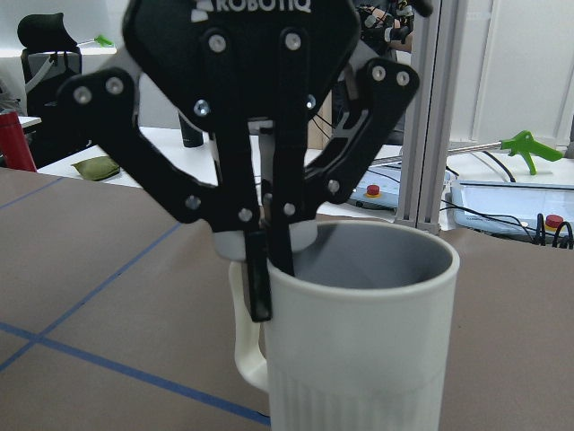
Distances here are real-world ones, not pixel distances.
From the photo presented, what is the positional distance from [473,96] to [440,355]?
242.2 centimetres

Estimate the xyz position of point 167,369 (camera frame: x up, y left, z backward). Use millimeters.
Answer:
(-169, 132, -452)

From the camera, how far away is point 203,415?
0.400m

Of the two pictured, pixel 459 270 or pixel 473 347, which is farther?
pixel 459 270

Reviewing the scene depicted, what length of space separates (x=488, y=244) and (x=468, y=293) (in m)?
0.128

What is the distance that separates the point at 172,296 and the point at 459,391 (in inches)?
14.35

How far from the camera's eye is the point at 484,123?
7.652 feet

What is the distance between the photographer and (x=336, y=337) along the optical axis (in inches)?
6.29

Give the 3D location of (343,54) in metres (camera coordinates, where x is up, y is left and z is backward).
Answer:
(0.059, -0.020, -0.152)

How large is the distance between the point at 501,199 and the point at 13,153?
1.198 metres

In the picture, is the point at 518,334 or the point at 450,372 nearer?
the point at 450,372

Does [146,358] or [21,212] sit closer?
[146,358]

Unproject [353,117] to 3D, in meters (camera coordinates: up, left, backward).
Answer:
(0.040, -0.027, -0.172)

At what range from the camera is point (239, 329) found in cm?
23.8

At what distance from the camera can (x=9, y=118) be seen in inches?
41.32

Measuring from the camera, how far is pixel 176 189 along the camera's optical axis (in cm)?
15.6

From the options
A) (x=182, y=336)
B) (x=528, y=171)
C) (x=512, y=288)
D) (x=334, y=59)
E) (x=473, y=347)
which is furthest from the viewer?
(x=528, y=171)

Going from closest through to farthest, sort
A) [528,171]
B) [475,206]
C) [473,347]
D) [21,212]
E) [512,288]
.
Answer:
[473,347] → [512,288] → [21,212] → [475,206] → [528,171]

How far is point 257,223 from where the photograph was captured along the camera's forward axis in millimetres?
163

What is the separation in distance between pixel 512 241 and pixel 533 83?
1.936m

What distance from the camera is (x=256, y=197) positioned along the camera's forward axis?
160mm

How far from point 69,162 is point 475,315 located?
128.9 centimetres

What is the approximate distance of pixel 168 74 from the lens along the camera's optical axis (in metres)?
0.141
